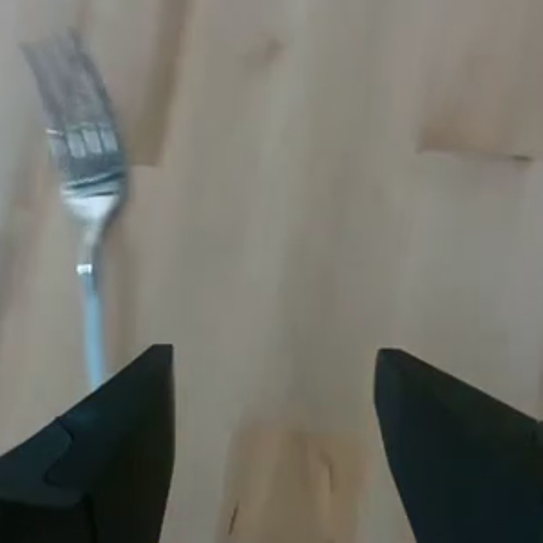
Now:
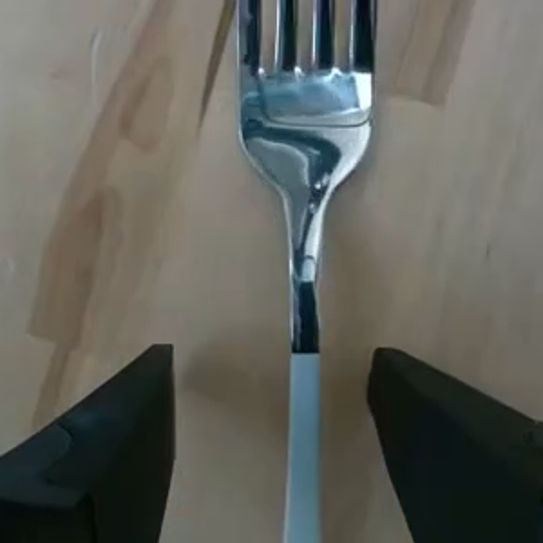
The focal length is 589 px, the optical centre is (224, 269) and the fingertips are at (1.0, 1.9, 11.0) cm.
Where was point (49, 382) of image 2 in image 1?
out of view
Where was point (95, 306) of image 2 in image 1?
[5, 294]
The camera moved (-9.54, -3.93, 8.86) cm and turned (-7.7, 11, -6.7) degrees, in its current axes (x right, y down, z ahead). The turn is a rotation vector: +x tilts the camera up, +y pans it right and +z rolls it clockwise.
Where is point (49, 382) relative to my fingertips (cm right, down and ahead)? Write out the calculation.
Same point in image 1: out of view, so can't triangulate
Depth by eye ~ 11.2 cm
Right of the camera = (x - centre x) * depth / focal length = (49 - 224) * 11.2 / 589 = -3.3 cm
Down from the camera = (y - centre y) * depth / focal length = (382 - 269) * 11.2 / 589 = 2.1 cm
From the fingertips = (right, down, depth) - fingertips = (-3.3, 2.1, 11.2) - (1.0, 1.9, 11.0) = (-4.3, 0.2, 0.2) cm
Between the fingers? maybe
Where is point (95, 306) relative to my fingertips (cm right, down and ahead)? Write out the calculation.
Same point in image 1: (5, 294)
Lens distortion: small
Corrected for the turn = (5, 294) rotated by (7.7, -11, 6.7) degrees = (-134, 178)
Parallax in x = -134 - 95 = -229 px
Pixels from centre = -134 - 224 = -358 px
Depth = (focal length * move right - pixels from centre * move ahead) / parallax = (589 * (-9.54) - (-358) * 8.86) / (-229) = (-5619.06 - (-3171.88)) / (-229) = -2447.18 / (-229) = 10.7 cm
Right of the camera = (x - centre x) * depth / focal length = (95 - 224) * 10.7 / 589 = -2.3 cm
Down from the camera = (y - centre y) * depth / focal length = (306 - 269) * 10.7 / 589 = 0.7 cm
From the fingertips = (right, down, depth) - fingertips = (-2.3, 0.7, 10.7) - (1.0, 1.9, 11.0) = (-3.3, -1.2, -0.3) cm
Between the fingers? maybe
